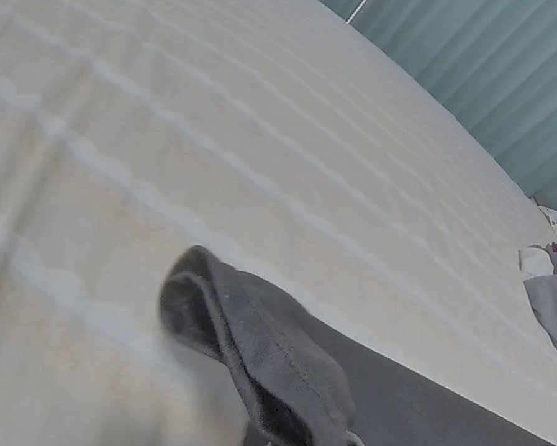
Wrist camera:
Q: Is point x=497, y=102 less than 100 cm from the camera? Yes or no?
A: No
Q: What is the Euclidean distance between point x=138, y=282 and point x=494, y=311? I need it in cm. No need to be exact.
A: 40
Q: Depth reading at point x=507, y=119? I need it in cm. No need to be exact.
A: 130
Q: what is distance of point x=469, y=431 to the camera
I need it in cm. No need to be exact.
A: 19
Q: Point x=138, y=282 or point x=494, y=311: which one is farther away from the camera?
A: point x=494, y=311
Q: i need the depth for point x=521, y=89
I need it in cm. No need to be exact.
A: 120
Q: How far does point x=503, y=10 lie from the point of view of this shot? I need it in cm. No need to be exact.
A: 106
